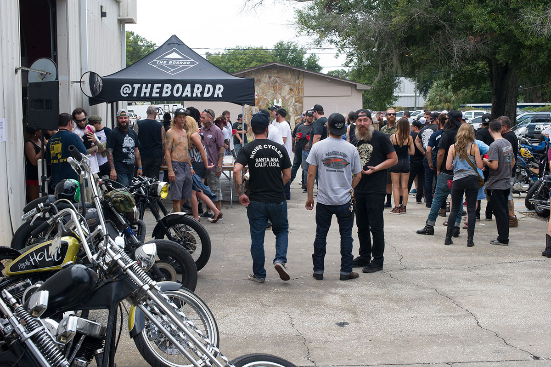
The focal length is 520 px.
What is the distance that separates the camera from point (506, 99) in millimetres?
19312

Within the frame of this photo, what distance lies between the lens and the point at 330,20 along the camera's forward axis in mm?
19891

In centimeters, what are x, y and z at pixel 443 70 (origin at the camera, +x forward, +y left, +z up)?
(1997, -643, 432)

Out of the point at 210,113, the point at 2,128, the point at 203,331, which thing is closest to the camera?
the point at 203,331

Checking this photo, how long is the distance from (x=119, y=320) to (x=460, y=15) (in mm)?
16201

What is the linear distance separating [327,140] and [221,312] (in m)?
2.34

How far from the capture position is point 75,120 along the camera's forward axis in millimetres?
9070

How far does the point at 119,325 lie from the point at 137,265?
2214 millimetres

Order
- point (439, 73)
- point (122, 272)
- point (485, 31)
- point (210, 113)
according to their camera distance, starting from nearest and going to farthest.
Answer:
point (122, 272) < point (210, 113) < point (485, 31) < point (439, 73)

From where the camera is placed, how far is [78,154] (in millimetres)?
4387

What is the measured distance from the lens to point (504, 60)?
17.1 metres

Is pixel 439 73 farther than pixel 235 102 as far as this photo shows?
Yes

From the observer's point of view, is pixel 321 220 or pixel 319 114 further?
pixel 319 114

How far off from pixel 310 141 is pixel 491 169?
4.92 meters

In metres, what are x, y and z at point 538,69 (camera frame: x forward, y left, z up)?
(17.16, -8.66, 3.76)

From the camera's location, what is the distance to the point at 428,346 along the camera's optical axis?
4336mm

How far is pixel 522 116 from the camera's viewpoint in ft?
87.7

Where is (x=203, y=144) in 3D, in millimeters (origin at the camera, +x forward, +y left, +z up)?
(10336, 1426, 770)

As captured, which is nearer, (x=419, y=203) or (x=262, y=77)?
(x=419, y=203)

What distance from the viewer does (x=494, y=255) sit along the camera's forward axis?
24.2ft

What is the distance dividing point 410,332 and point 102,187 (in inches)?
132

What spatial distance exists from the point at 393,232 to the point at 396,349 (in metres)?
4.80

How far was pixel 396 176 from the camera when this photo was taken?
10539 millimetres
